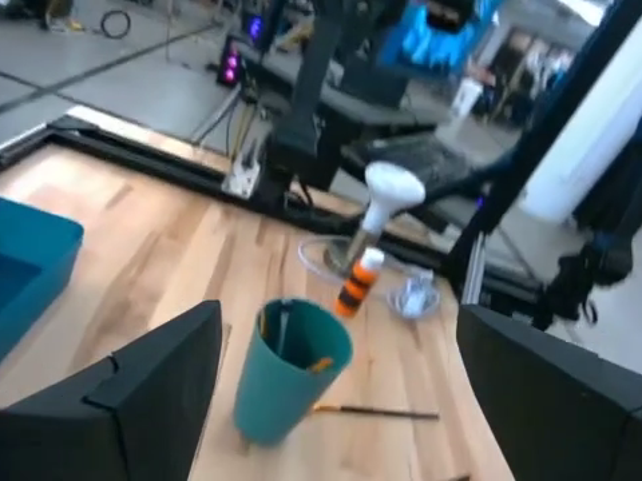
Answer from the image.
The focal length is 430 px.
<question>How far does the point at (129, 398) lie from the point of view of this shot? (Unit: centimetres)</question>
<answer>~6 centimetres.</answer>
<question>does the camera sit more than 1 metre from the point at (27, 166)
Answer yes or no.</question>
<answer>No.</answer>
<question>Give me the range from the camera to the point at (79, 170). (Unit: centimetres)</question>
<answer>~65 centimetres.</answer>
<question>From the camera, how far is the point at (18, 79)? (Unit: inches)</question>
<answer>~107 inches.</answer>
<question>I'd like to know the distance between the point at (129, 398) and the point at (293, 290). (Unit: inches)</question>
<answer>~22 inches.</answer>
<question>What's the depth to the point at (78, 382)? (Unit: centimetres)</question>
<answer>~6 centimetres.</answer>
